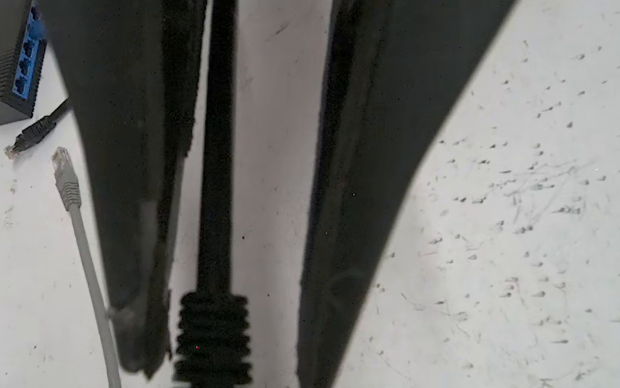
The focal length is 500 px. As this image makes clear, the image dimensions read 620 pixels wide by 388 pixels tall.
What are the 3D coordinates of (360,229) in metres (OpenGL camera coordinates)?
(0.006, -0.004, -0.065)

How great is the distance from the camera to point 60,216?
313mm

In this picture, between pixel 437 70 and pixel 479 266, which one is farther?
pixel 479 266

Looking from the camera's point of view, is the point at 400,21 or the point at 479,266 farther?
the point at 479,266

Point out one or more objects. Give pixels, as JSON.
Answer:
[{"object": "cable", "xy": [217, 141]}]

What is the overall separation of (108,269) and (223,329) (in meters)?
0.021

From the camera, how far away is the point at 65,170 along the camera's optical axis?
0.318m

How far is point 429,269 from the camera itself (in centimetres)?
20.9

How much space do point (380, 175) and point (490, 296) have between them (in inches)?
5.93

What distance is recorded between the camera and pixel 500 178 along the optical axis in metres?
0.209

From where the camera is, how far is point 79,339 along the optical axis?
10.80 inches

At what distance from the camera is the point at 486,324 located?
19.6cm

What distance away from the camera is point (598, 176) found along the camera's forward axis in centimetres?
19.7

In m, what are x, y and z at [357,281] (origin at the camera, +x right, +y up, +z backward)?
(0.006, -0.011, -0.067)

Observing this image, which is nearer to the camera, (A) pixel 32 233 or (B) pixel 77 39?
(B) pixel 77 39

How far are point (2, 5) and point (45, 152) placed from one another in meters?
0.133

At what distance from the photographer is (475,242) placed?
20.6 centimetres
